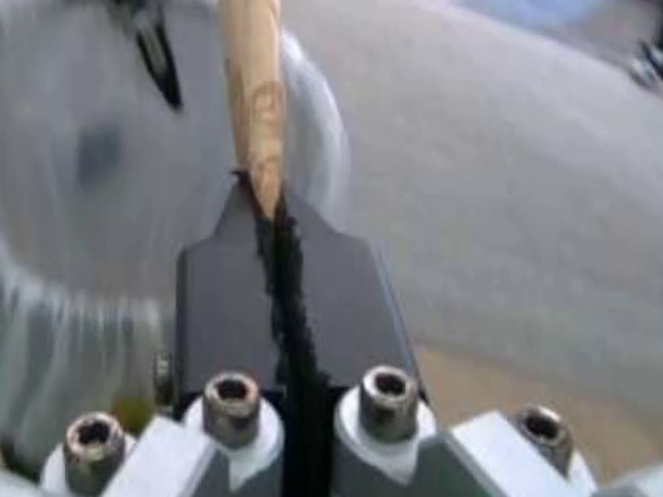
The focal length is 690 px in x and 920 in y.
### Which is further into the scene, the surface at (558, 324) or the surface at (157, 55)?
My answer is the surface at (558, 324).

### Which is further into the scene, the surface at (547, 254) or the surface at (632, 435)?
My answer is the surface at (547, 254).

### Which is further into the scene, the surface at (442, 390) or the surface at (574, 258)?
My answer is the surface at (574, 258).

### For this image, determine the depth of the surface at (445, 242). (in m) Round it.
Close to 1.3 metres.

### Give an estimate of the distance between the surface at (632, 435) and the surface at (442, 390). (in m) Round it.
Roughly 0.3 metres.

